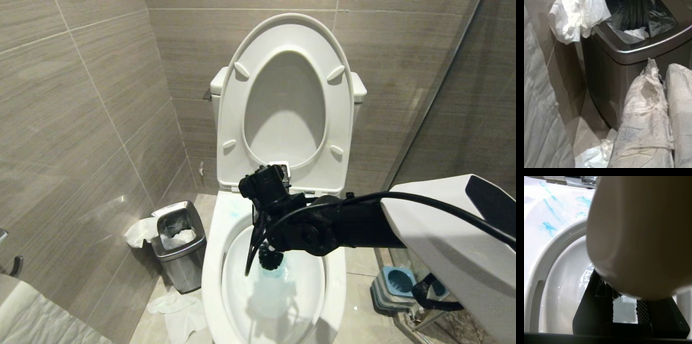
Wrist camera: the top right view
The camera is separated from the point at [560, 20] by 67 cm.
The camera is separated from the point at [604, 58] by 70 cm.
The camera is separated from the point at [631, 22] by 85 cm.
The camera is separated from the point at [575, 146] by 88 cm.
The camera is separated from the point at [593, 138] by 90 cm.
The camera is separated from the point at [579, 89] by 90 cm.
